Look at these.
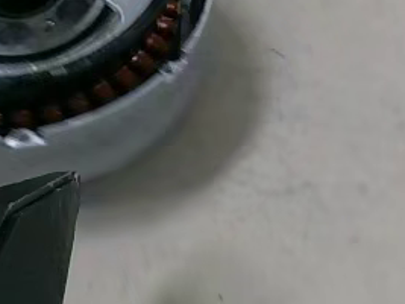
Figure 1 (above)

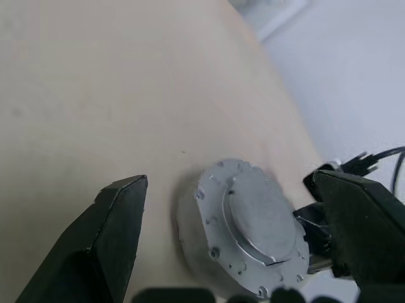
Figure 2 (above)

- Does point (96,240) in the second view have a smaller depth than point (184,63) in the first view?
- Yes
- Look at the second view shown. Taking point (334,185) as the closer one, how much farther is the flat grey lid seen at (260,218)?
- 7.4 centimetres
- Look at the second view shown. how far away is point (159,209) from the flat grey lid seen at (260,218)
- 6.7 centimetres
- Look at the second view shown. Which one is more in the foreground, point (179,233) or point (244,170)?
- Point (179,233)
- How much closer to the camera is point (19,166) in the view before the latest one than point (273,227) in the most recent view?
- 3.8 centimetres
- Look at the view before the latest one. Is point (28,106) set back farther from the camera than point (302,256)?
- No
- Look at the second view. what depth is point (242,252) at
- 14.8 centimetres
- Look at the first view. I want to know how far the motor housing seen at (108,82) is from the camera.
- 12.8 centimetres
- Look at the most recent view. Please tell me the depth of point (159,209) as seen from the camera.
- 16.9 centimetres
